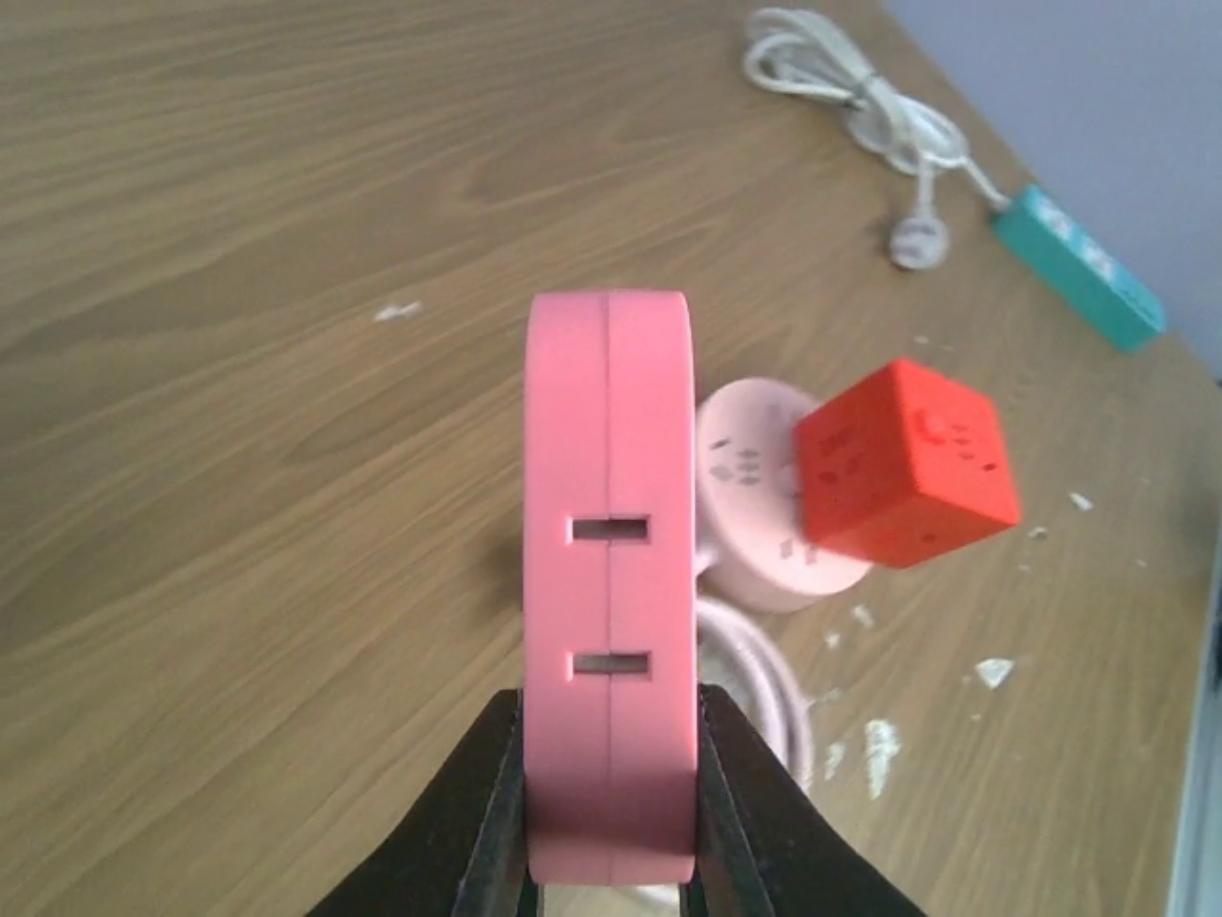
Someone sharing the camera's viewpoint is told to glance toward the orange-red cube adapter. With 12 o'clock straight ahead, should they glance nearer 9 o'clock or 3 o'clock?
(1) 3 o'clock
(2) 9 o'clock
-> (1)
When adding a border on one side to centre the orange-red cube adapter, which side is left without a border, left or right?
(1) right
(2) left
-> (2)
